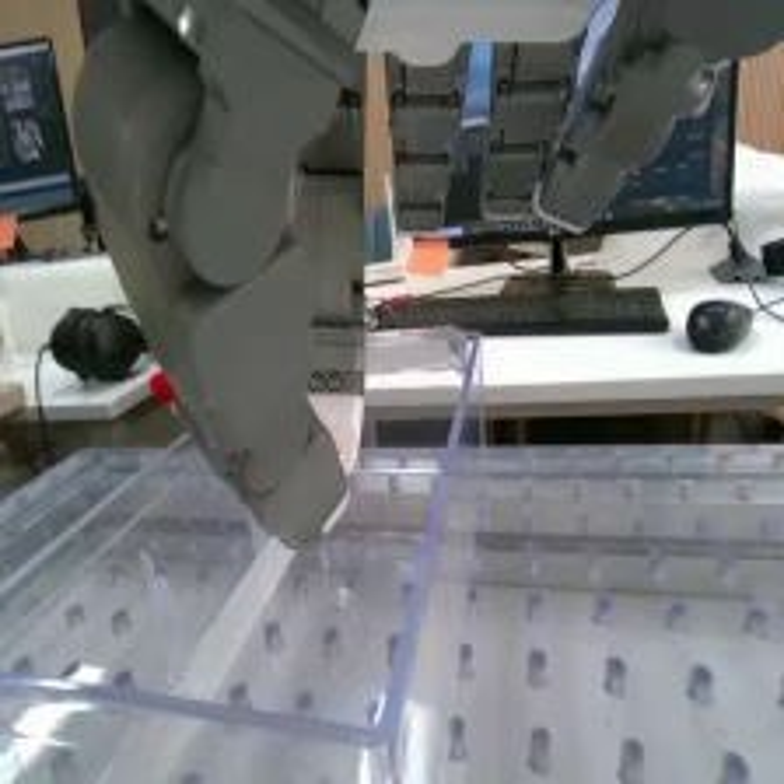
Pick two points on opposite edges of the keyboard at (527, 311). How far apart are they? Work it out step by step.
Physical size ≈ 45.3 cm
Edge pixels: (379, 311), (663, 311)
Size in the image = 663 − 379 = 284 px
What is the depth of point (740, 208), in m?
0.807
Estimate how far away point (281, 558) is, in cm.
22.2
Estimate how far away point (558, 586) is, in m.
0.190
